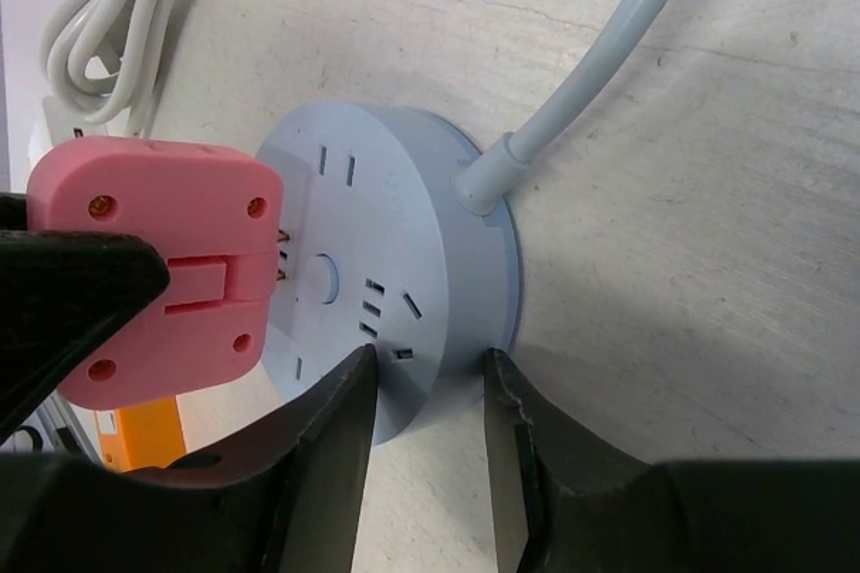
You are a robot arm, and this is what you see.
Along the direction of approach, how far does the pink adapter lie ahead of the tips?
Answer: 2.0 cm
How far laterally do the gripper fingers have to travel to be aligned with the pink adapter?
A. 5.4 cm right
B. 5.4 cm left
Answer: B
